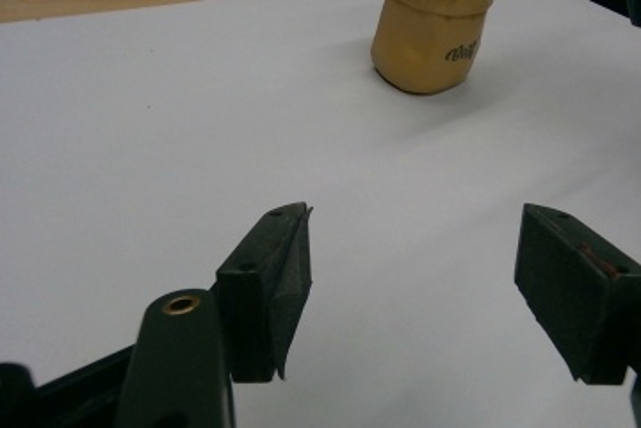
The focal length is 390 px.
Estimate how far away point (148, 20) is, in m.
0.320
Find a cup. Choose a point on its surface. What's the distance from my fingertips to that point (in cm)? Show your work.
Where the fingertips would meet: at (410, 239), depth ≈ 11.4 cm
Cup: at (428, 45), depth ≈ 27.2 cm
Ahead = object depth − fingertip depth = 27.2 − 11.4 = 15.8 cm
Right of the fingertips ≈ 2.6 cm
Down from the fingertips ≈ -12.6 cm
Distance = √(ahead² + right² + down²) = √(15.8² + 2.6² + (-12.6)²) = 20.4 cm
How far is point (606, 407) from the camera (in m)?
0.162
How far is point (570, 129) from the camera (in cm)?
30.5
